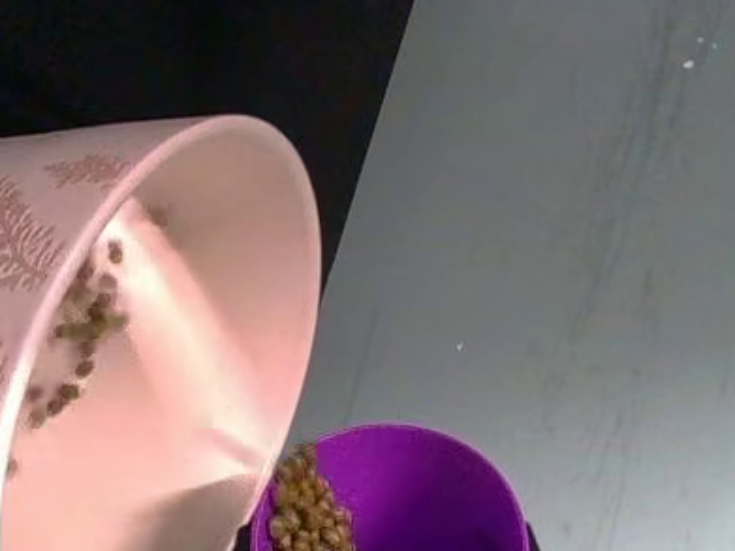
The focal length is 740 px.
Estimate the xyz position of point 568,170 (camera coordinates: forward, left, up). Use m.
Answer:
(0.743, -0.198, 0.104)

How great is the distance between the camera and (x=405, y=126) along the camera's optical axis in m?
0.795

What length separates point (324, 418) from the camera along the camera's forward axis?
75.6cm

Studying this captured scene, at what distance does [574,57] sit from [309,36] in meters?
0.482

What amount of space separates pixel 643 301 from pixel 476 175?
20.3cm

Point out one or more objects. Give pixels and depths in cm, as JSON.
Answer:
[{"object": "cup", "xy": [437, 550], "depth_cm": 16.5}]

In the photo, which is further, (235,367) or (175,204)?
(235,367)

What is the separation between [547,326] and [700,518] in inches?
8.29

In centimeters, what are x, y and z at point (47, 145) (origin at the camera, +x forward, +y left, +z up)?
(15.8, 7.0, 2.8)

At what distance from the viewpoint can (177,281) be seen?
234 mm

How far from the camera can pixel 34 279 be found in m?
0.126

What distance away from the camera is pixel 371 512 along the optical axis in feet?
0.548

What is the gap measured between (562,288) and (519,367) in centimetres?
8.7

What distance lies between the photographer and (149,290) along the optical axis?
238mm

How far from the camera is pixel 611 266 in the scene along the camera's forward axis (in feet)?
2.345

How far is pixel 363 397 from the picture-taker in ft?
2.458

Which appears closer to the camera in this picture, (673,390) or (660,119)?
(673,390)
